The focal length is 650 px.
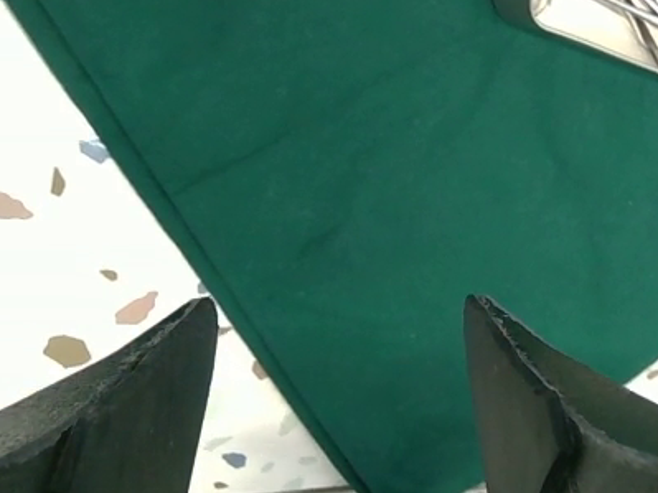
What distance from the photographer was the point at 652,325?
45.0 centimetres

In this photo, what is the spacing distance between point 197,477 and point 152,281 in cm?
12.4

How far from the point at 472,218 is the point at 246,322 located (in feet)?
0.425

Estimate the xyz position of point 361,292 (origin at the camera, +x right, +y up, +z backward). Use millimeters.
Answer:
(18, -23, -336)

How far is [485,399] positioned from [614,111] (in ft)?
0.902

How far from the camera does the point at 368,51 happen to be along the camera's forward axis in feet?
0.902

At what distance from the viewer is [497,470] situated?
0.379 ft

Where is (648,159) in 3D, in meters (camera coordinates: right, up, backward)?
(0.193, 0.052, -0.370)

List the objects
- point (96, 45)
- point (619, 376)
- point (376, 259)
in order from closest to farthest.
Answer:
point (96, 45) < point (376, 259) < point (619, 376)

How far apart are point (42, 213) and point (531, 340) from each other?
0.213 meters

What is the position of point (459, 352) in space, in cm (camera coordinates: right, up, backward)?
(7.8, -6.3, -38.6)

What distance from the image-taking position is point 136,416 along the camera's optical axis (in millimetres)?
99

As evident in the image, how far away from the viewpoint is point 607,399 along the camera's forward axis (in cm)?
8.5

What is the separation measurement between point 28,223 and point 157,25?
93 millimetres

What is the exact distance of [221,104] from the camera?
264 mm

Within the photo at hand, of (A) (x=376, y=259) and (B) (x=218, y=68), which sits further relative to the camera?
(A) (x=376, y=259)

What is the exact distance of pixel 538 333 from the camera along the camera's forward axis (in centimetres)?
40.6

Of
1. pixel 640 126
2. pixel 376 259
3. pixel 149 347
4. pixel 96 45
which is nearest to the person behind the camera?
pixel 149 347

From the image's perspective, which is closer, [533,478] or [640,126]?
[533,478]

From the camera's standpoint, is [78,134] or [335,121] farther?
[335,121]

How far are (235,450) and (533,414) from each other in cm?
29.0

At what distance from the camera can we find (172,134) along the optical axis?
0.861ft

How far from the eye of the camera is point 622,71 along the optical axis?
33.2 centimetres
